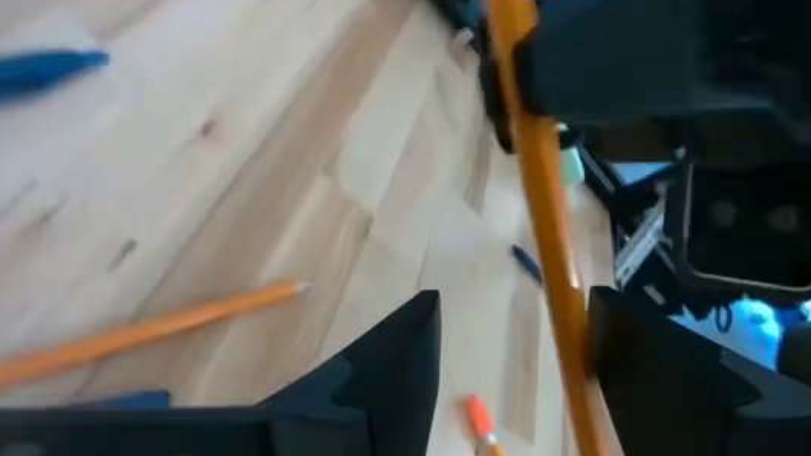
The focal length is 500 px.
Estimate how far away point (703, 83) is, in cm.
9.2
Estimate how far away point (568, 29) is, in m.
0.080
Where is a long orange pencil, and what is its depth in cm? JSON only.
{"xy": [86, 349], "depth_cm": 16.4}
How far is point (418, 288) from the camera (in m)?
0.314
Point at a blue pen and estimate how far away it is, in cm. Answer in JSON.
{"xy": [14, 75], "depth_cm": 17.8}
